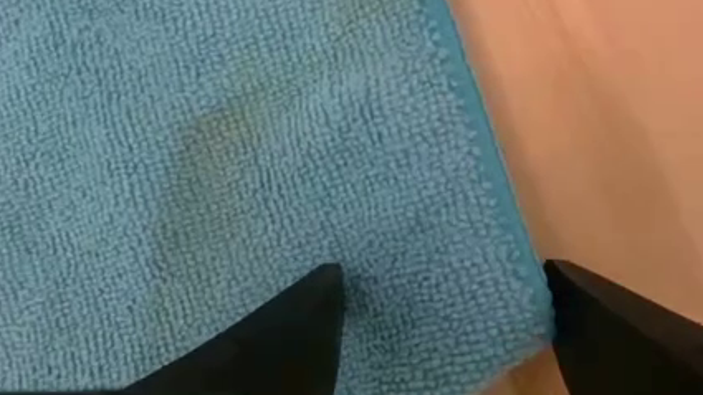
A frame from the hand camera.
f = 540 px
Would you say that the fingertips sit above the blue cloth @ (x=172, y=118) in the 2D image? no
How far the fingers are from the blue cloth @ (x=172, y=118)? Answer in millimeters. 73 millimeters
